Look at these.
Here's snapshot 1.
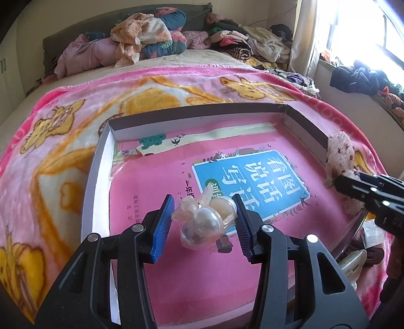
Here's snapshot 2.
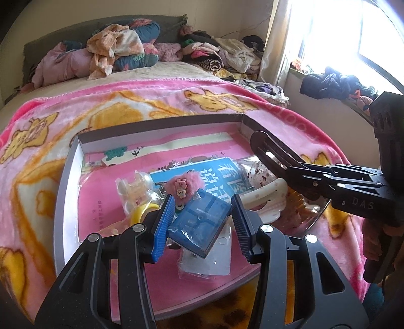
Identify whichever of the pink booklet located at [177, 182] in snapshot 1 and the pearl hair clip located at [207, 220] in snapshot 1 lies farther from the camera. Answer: pink booklet
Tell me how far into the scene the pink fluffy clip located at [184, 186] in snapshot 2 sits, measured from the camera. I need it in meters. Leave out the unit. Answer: 0.141
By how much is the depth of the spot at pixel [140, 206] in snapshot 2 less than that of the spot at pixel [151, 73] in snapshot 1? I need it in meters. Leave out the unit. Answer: 0.332
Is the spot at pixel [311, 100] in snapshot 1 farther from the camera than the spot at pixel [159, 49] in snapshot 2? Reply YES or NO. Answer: NO
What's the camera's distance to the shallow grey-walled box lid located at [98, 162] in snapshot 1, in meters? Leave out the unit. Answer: 0.132
